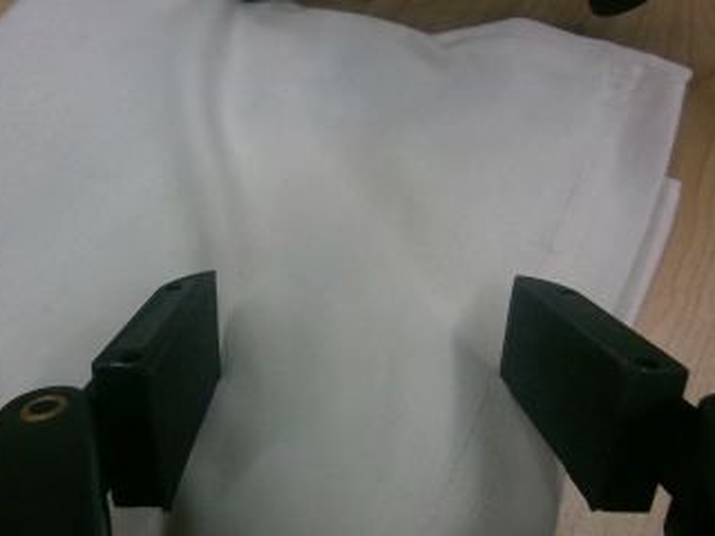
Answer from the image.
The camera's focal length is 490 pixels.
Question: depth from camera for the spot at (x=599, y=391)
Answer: around 71 millimetres

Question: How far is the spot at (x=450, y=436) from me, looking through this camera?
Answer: around 92 millimetres

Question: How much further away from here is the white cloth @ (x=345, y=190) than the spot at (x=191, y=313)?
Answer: around 42 millimetres

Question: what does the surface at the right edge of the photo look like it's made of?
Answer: wood, or something with a wood grain look

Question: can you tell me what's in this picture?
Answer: a gripper's two dark jaws are open over a folded white cloth lying on a light brown wood-grain surface.

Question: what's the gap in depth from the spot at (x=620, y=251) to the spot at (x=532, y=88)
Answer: around 26 millimetres

